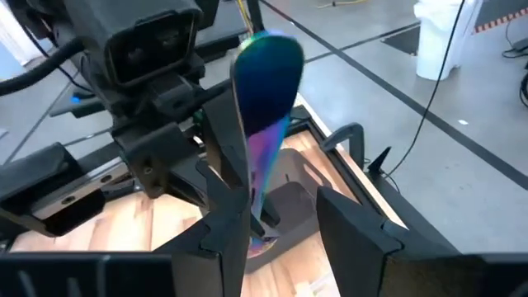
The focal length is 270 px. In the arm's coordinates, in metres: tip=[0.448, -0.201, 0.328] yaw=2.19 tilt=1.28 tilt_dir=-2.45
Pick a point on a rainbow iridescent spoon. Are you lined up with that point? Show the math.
Rainbow iridescent spoon: pixel (266, 67)
Going straight down, the gripper lands at: (287, 194)
Error right in the image ≈ 0.003 m
Error up in the image ≈ 0.004 m
Image right, in the arm's axes = (cos(yaw), sin(yaw)) = (cos(2.19), sin(2.19)) = (-0.580, 0.814)
Image up, in the arm's axes = (-sin(yaw), cos(yaw)) = (-0.814, -0.580)
Move = error right × image right + error up × image up = 0.003 × (-0.580, 0.814) + 0.004 × (-0.814, -0.580) = (-0.005, 0.000) m
New position = tip + move = (0.448, -0.201) + (-0.005, 0.000) = (0.443, -0.201) m
Distance to move = √((-0.005)² + 0.000²) = 0.005 m
Lined up (within 0.02 m)? 0.005 < 0.02, so yes
